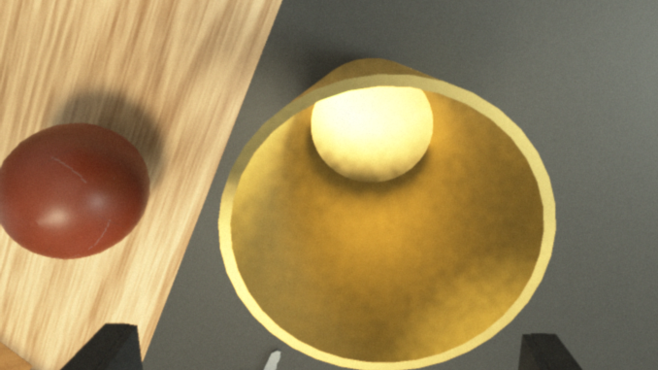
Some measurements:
What horizontal-and-vertical displacement aligns the gripper with the ball?
10.0 cm to the left and 0.5 cm up
distance gripper fingertips→the cup?
10.1 cm
How far forward, along the gripper's axis, is the ball from the tips of the jaws?
7.6 cm
